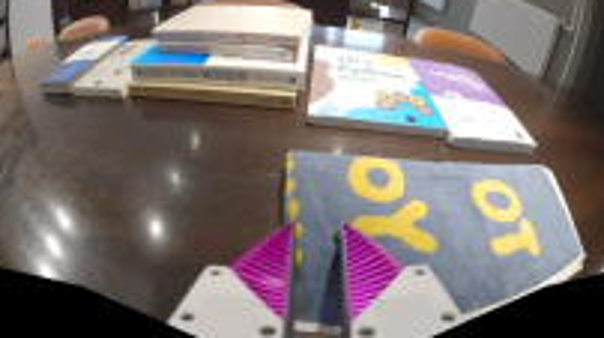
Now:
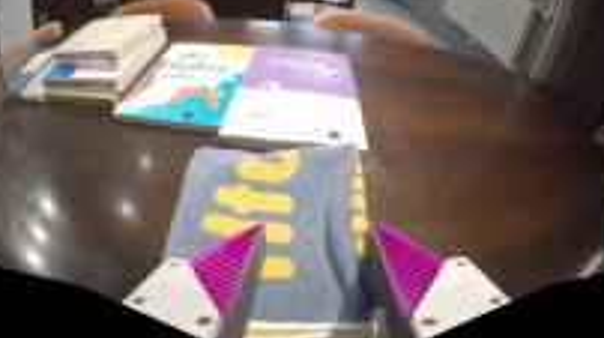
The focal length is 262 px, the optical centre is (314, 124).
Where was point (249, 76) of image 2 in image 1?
[429, 85]
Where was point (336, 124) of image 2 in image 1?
[514, 127]
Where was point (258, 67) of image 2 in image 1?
[426, 77]
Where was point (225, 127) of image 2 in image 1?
[452, 130]
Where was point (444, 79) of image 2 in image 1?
[531, 93]
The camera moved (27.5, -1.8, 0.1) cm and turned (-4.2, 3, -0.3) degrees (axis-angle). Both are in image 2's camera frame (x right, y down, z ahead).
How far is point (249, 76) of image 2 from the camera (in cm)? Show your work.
Match in image 1: (429, 85)
Lens distortion: too large to triangulate
Estimated depth ≈ 40.7 cm
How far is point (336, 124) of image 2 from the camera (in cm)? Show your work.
Match in image 1: (514, 127)
Lens distortion: too large to triangulate
Estimated depth ≈ 34.5 cm
